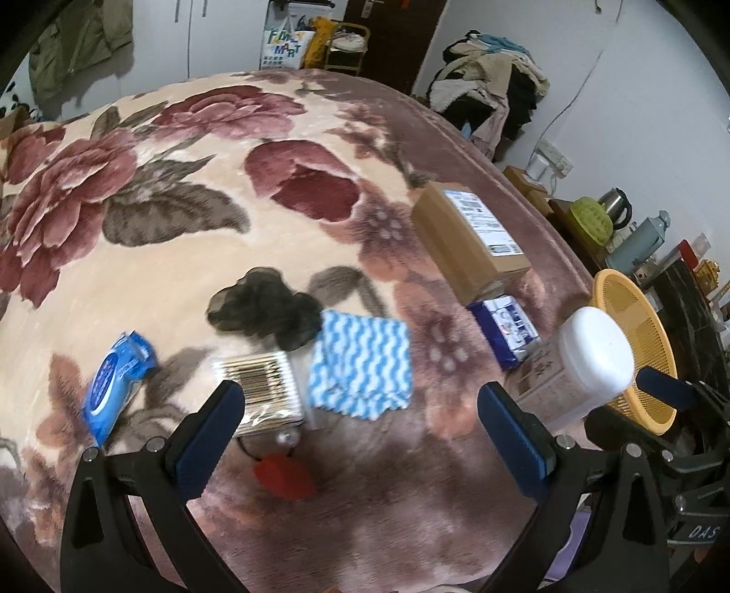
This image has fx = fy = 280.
Looking at this photo, is the spot at pixel [558, 164] farther from the camera than the dark blue tissue pack at [507, 330]?
[A] No [B] Yes

[B]

From the viewpoint of this shot, is the floral blanket at [174, 191] under 63 cm away?
[A] No [B] Yes

[B]

How much distance separates the camera from the blue-and-white wavy cloth at [360, 365]?
[A] 42.1 cm [B] 25.3 cm

[B]

I want the depth gap: how far behind the spot at pixel [295, 195] is the spot at pixel [572, 174]?
[A] 49.6 cm [B] 78.8 cm

[B]

